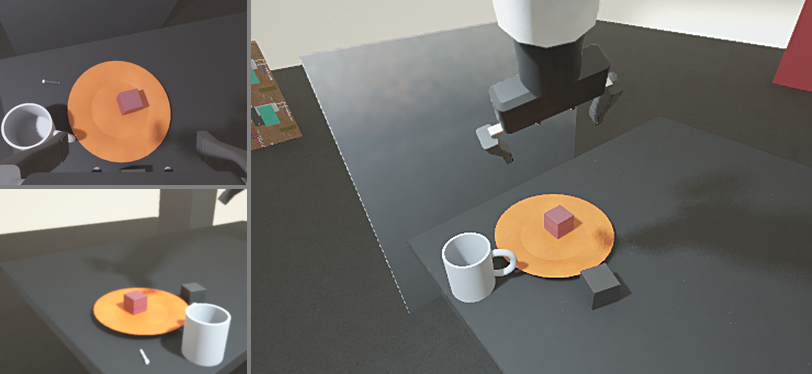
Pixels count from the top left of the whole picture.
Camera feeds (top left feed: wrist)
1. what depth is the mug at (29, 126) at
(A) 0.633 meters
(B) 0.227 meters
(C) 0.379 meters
(C)
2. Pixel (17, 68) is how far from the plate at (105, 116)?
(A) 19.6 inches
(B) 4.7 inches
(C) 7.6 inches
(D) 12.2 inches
(C)
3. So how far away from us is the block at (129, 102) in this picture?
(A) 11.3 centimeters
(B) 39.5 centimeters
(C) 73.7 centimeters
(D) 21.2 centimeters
(B)
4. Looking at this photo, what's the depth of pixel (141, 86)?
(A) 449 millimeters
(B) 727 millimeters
(A)
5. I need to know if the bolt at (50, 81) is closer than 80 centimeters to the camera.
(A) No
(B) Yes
(B)
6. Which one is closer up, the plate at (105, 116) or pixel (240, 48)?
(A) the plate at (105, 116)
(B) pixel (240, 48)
(A)
